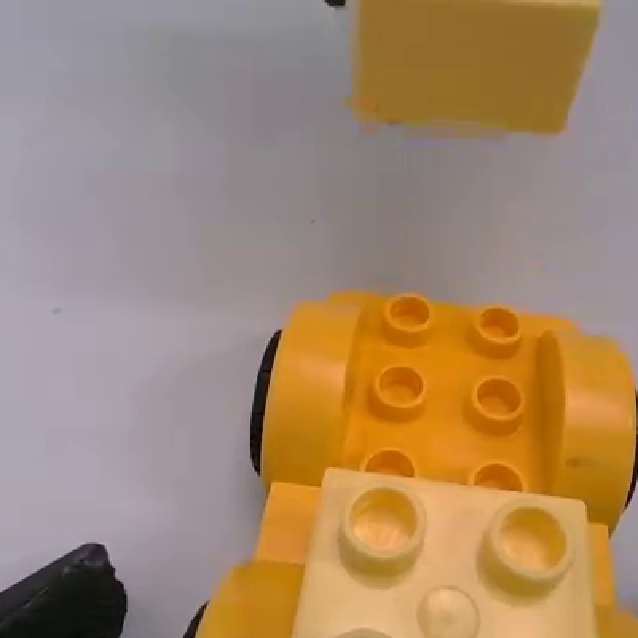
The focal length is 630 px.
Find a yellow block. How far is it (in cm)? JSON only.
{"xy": [496, 397], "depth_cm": 10.6}
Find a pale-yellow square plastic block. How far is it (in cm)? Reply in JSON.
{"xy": [447, 606], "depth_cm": 6.6}
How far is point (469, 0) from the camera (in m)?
0.080
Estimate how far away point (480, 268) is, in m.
0.155
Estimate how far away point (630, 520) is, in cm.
11.6
